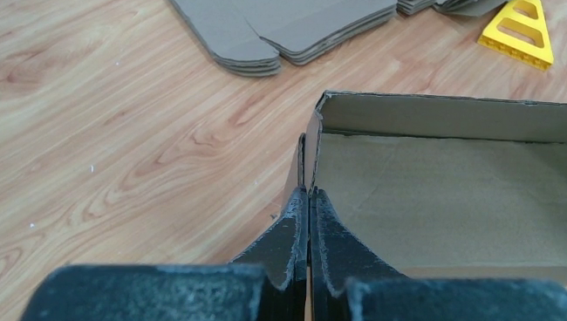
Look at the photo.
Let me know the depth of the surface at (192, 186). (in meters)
0.356 m

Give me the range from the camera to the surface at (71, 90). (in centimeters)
39.7 cm

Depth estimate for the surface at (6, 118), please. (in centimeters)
37.7 cm

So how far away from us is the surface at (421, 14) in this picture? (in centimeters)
48.9 cm

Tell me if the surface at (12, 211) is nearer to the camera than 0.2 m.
nope

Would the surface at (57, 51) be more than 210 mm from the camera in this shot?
yep

